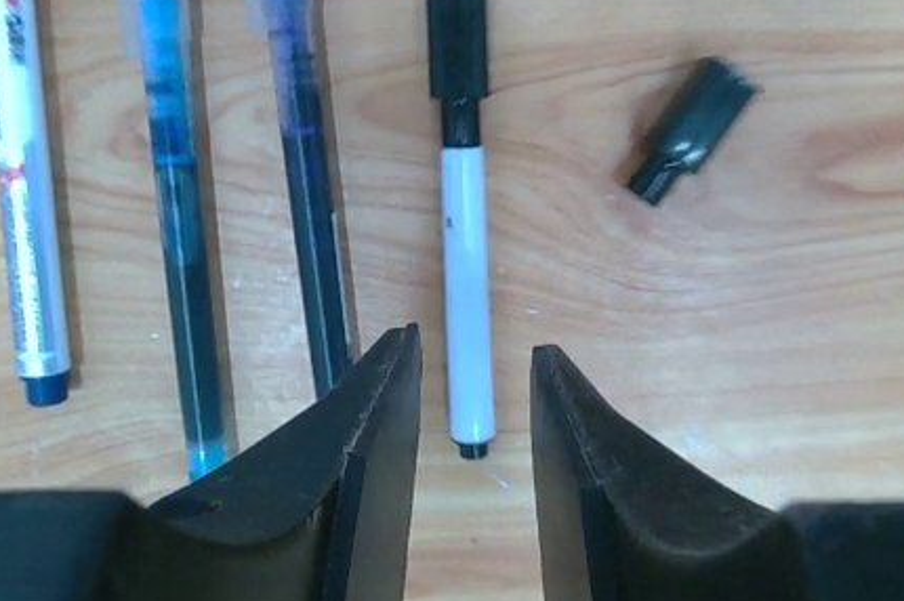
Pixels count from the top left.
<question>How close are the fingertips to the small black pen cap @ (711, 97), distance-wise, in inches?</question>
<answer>2.9</answer>
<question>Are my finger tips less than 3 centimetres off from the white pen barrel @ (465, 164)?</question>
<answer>nope</answer>
